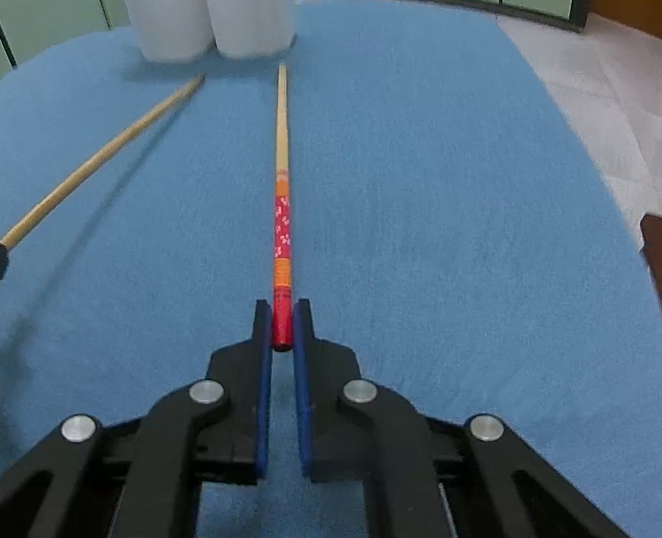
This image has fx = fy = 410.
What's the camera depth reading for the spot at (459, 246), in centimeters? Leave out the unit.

18.1

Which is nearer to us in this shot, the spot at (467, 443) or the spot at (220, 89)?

spot at (467, 443)

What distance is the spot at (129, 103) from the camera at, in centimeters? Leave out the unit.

26.8

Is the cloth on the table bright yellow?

No, the cloth on the table is blue.

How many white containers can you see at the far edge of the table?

Two

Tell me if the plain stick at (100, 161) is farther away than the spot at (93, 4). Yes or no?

no

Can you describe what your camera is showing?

My black gripper jaws are at the bottom of the view, closed around or right beside the red end of a decorated chopstick-like stick. It's over a table with a blue surface, with another wooden stick to the left and white containers at the back. A pale tiled floor shows on the right.

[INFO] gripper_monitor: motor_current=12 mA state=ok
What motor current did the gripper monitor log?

12 mA

